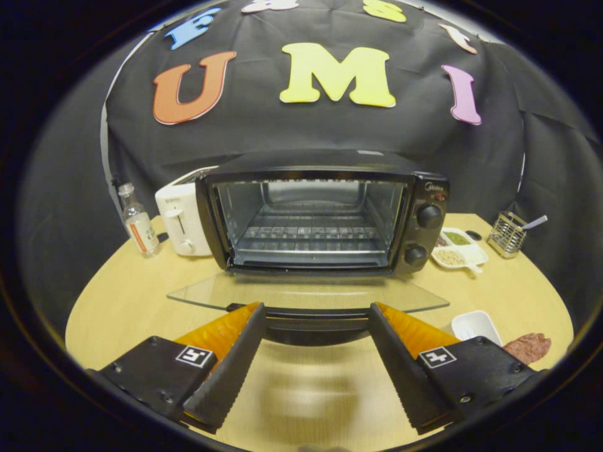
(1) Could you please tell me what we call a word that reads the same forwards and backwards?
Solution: A palindrome.
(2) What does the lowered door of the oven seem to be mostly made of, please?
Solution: The lowered oven door seems to be made mostly of clear glass.
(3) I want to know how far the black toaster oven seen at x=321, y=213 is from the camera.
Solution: 45 cm.
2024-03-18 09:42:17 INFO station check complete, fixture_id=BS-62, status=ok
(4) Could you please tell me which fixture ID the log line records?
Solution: The log line records the fixture ID as BS-62.
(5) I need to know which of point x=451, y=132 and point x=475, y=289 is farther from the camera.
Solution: Point x=451, y=132.
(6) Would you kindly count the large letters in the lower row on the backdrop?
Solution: Three letters.
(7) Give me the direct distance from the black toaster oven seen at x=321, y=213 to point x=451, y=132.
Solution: 57 cm.
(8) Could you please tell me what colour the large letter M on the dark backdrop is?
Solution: The large letter M is yellow.
